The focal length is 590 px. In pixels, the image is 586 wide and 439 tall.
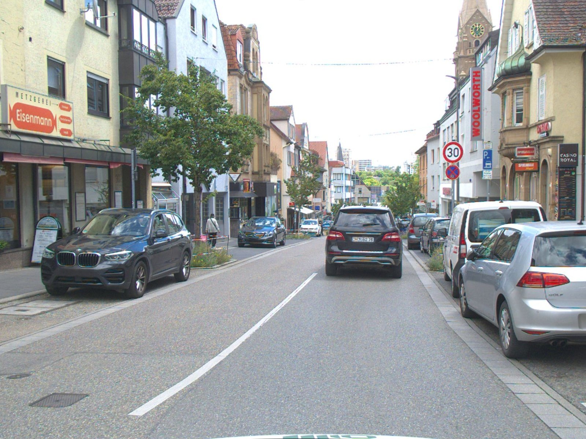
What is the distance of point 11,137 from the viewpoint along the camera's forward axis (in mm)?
13846

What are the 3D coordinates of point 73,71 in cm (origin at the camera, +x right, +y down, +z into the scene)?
(-685, -438, 1844)

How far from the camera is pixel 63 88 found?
59.7 ft

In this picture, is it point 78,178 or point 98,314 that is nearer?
point 98,314

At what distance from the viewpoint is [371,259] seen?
1373cm

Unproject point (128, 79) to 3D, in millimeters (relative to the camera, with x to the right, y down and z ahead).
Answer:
(-6020, -4912, 21702)

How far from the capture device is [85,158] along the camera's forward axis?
677 inches

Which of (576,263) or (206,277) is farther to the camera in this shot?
(206,277)

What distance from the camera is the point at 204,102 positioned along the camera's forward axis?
18.1m

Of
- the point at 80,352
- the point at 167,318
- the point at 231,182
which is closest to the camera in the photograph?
the point at 80,352

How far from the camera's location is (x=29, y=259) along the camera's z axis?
53.1 feet

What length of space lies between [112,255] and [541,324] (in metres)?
7.46

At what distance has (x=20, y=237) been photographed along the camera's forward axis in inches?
635

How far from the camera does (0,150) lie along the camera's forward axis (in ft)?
43.6

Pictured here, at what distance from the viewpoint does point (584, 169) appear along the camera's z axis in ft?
72.1

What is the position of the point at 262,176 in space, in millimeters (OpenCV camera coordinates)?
(-2262, -3082, 44063)

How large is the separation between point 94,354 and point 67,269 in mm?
4562

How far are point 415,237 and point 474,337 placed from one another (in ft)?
63.4

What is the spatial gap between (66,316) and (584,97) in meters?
20.0

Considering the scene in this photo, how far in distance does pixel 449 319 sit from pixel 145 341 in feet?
14.8

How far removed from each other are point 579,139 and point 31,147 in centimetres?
1874

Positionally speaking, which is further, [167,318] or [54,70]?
[54,70]

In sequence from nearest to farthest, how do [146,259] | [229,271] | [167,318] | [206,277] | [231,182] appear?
[167,318] → [146,259] → [206,277] → [229,271] → [231,182]
